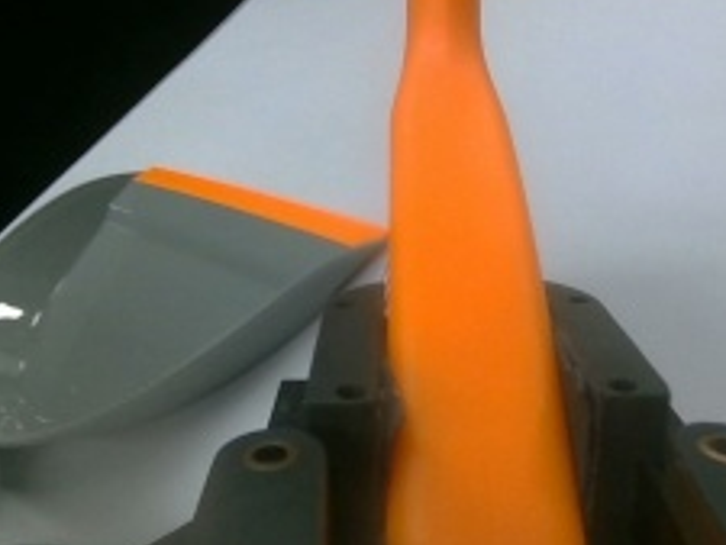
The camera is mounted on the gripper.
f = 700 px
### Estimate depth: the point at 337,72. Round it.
It's roughly 38 cm from the lens.

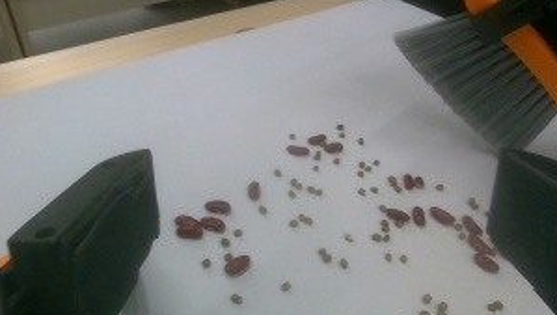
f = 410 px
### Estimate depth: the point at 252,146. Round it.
It's roughly 32 cm from the lens.

